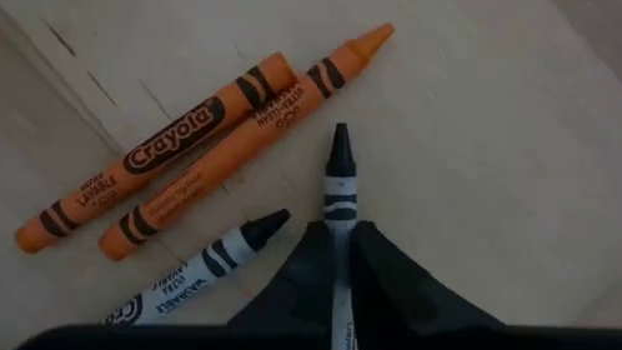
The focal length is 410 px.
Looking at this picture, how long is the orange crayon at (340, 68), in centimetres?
8.7 cm
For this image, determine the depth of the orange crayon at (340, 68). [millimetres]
95 mm
